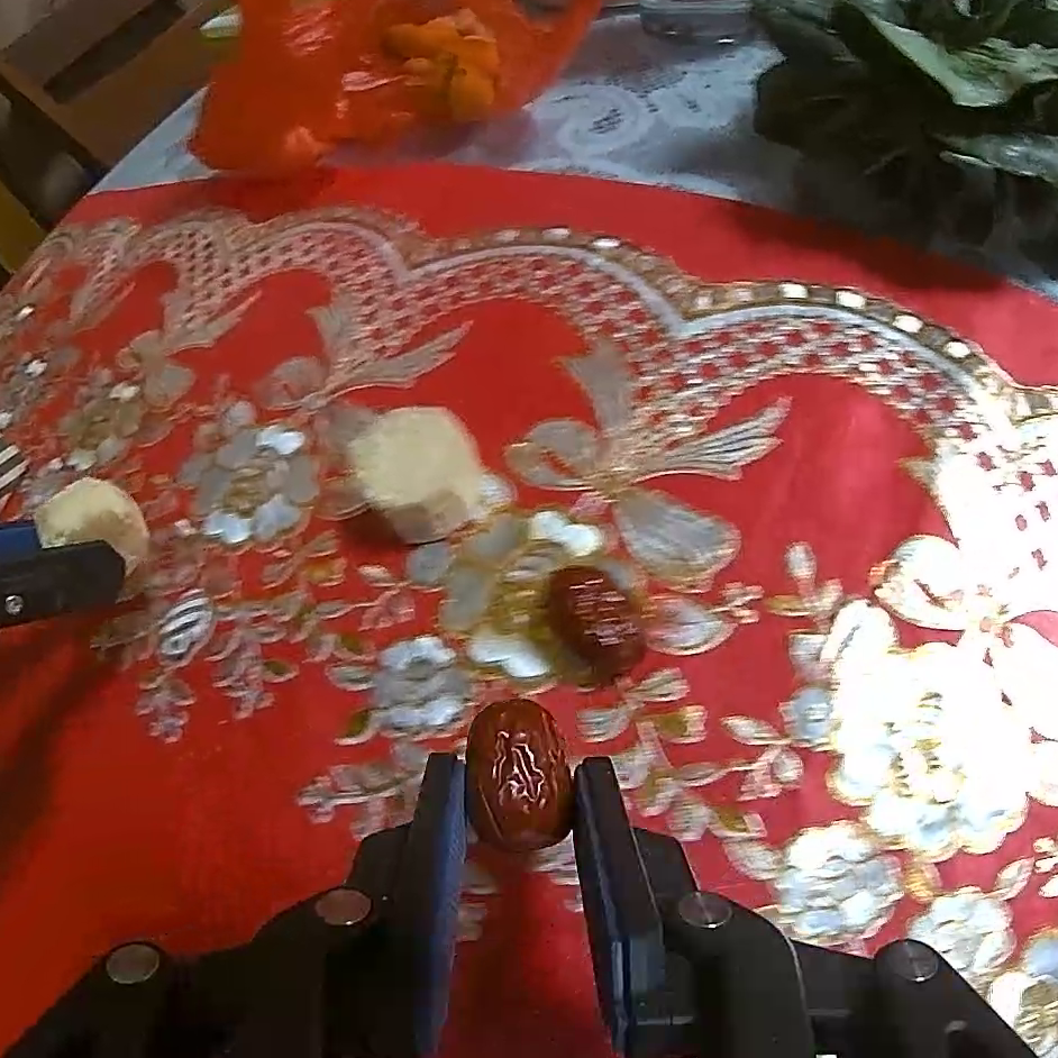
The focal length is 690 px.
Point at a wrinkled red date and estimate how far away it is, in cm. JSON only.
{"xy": [519, 774], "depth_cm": 11.2}
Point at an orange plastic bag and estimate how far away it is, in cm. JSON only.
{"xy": [399, 25], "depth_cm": 31.4}
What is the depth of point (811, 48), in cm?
17.7
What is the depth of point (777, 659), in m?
0.155
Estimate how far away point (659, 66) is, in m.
0.282
